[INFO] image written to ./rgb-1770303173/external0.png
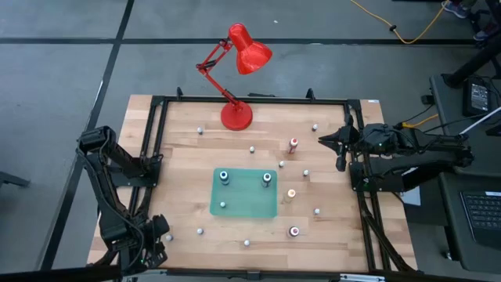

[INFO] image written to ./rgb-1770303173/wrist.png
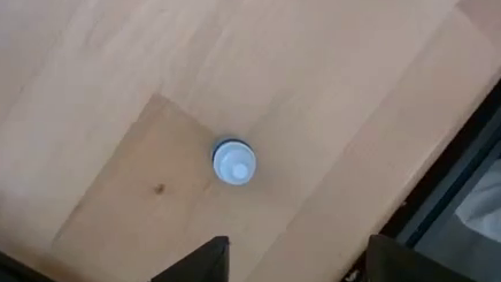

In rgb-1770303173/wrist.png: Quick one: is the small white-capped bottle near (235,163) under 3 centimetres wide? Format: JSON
{"answer": true}
